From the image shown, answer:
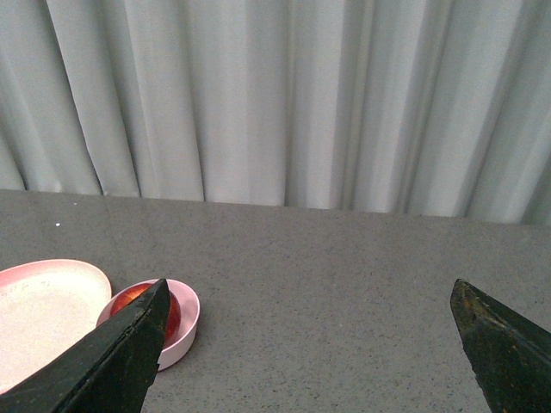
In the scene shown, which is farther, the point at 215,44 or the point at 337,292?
the point at 215,44

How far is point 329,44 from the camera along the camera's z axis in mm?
555

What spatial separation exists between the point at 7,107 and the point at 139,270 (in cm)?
44.6

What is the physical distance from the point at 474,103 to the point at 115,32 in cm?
62.5

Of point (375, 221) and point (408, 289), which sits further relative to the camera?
point (375, 221)

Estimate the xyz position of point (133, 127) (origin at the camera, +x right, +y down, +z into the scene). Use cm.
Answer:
(-27.7, -16.2, 66.6)

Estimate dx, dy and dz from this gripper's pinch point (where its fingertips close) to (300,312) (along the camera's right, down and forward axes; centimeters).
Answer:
(2.6, 11.6, 36.4)

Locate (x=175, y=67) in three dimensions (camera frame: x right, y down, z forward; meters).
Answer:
(-0.171, -0.243, 0.578)

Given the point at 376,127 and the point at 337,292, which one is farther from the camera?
the point at 376,127

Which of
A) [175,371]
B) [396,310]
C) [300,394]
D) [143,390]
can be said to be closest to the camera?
[143,390]

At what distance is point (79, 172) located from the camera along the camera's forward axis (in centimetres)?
71.8

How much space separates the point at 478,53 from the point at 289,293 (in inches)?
19.22

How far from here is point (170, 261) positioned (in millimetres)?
558

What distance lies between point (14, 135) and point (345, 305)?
73.5 centimetres

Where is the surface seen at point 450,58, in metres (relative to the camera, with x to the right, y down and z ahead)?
(0.298, -0.260, 0.578)

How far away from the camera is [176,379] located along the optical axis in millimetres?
381

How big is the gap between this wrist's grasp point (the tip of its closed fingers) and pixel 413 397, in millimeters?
346

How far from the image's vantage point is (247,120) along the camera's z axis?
62.6 cm

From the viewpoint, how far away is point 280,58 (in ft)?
1.886

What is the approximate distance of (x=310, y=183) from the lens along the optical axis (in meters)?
0.705

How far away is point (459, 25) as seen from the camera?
0.550 m

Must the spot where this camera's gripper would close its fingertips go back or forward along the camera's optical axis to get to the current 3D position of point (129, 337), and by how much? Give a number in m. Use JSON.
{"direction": "back", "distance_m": 0.024}

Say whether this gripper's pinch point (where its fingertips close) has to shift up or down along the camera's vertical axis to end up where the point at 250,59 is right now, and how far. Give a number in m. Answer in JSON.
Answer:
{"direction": "up", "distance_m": 0.272}

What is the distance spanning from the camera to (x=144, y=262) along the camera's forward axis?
0.556m

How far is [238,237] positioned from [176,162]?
0.203m

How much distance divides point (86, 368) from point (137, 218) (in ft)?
2.118

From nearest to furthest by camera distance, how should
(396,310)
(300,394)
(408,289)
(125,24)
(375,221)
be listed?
(300,394) → (396,310) → (408,289) → (125,24) → (375,221)
